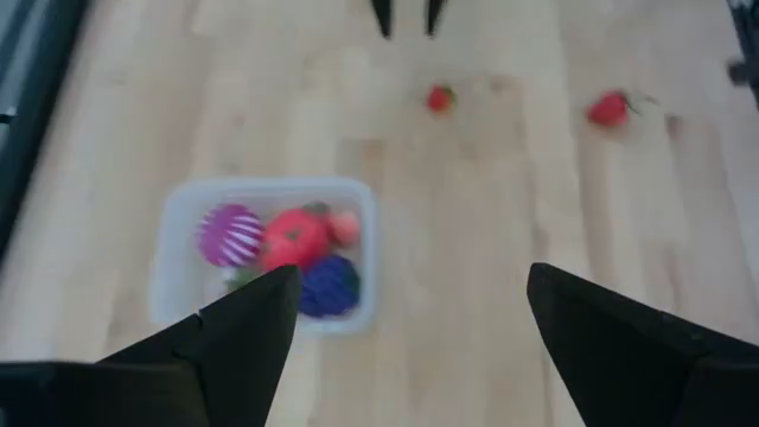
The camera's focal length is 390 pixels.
find the forward offset of the magenta striped fruit from the fingertips along the tool axis
Give it in inches. Round it.
8 inches

quick check: the magenta striped fruit left or right of the tool tip
left

For alignment with the container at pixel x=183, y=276, would you move the gripper left or right?
left

Would the gripper still be short of the container after advancing 15 inches in the direction it points? Return a boolean.
false

